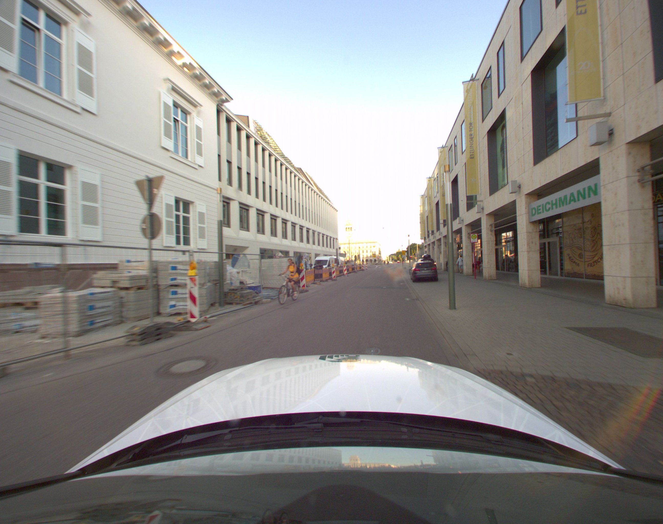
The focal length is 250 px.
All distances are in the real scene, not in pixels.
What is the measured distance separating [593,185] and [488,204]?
27.5 ft

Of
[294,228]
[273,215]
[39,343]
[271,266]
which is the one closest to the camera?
[39,343]

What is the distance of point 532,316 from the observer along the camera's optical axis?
6.15 metres

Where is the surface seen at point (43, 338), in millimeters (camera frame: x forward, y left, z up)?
(5532, 6521, -1725)

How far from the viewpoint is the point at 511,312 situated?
677 cm

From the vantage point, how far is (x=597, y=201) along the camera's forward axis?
7.54 metres

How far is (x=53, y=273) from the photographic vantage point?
853cm

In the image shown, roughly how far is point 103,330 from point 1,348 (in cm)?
151

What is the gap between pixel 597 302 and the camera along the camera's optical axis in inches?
291

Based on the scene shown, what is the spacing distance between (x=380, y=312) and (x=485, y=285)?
8600 mm

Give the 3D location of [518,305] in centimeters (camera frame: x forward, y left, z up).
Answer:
(755, -556, -136)

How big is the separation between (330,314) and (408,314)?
2.25 meters

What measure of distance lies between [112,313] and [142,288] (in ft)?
3.82

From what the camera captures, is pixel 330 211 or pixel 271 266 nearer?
pixel 271 266

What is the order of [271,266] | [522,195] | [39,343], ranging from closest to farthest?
[39,343] → [522,195] → [271,266]

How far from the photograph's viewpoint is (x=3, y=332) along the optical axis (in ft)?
20.0

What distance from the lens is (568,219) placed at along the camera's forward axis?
13.5m

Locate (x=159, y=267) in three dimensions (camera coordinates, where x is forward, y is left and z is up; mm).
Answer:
(8074, 5749, -227)

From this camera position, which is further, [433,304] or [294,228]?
[294,228]

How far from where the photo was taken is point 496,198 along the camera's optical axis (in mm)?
14538

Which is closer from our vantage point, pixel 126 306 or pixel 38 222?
pixel 126 306

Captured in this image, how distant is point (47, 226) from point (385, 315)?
38.8 feet

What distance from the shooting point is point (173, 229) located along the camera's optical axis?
43.2 feet
